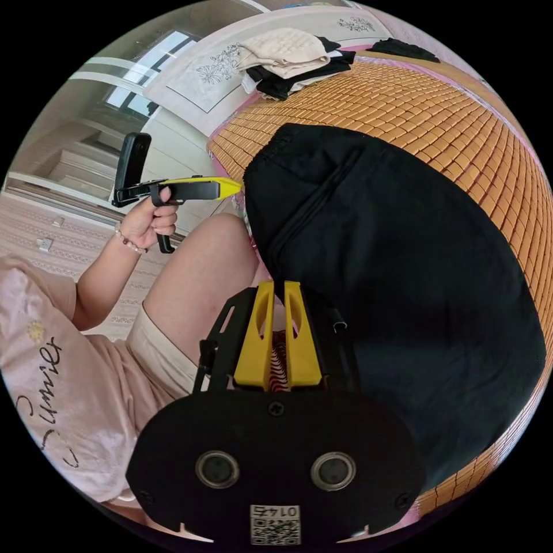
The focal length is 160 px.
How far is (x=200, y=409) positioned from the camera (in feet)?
0.136

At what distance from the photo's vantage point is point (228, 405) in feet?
0.145

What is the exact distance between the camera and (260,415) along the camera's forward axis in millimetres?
42

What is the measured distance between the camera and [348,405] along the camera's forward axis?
0.142ft

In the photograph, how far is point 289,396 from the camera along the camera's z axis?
0.156 feet

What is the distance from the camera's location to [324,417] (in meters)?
0.041

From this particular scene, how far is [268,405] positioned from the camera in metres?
0.045

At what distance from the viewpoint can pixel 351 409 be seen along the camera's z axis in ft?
0.137

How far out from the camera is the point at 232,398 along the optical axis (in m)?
0.046
